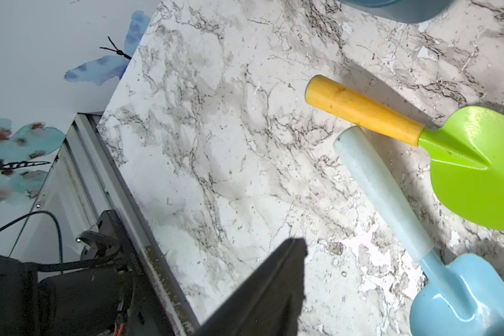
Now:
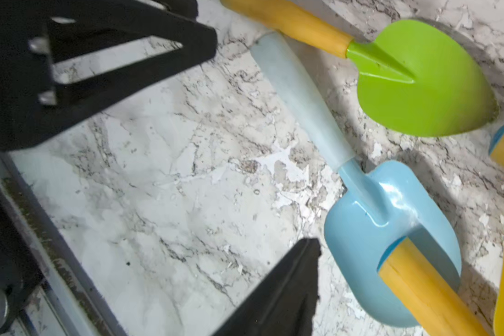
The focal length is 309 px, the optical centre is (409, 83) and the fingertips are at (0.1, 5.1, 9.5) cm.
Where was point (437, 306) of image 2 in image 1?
out of view
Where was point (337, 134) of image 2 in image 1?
[415, 226]
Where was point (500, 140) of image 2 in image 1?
out of view
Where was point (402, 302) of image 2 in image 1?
out of view
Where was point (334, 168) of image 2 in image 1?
[414, 258]
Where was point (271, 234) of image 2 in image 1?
[359, 318]
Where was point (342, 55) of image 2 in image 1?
[414, 144]
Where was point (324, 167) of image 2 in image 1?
[404, 253]
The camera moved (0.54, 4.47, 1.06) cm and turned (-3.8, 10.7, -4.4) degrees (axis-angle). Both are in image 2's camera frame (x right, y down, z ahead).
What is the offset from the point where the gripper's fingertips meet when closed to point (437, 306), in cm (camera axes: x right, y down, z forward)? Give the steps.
In image 1: out of view, so can't triangulate
Depth ≈ 16.4 cm
Right of the camera ≈ 1.4 cm
Down from the camera ≈ 11.1 cm
Offset = (right, down, depth) − fingertips = (1.4, 11.1, 16.4) − (0.1, 5.1, 9.5) = (1.3, 6.0, 6.9) cm
Between the fingers? no
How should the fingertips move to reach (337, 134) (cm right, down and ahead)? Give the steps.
In image 1: (415, 226)
Lens distortion: small, but non-square pixels can throw off triangulation
Depth ≈ 20.8 cm
Right of the camera ≈ -4.9 cm
Down from the camera ≈ 3.2 cm
Offset = (right, down, depth) − fingertips = (-4.9, 3.2, 20.8) − (0.1, 5.1, 9.5) = (-5.0, -1.9, 11.3) cm
Between the fingers? no
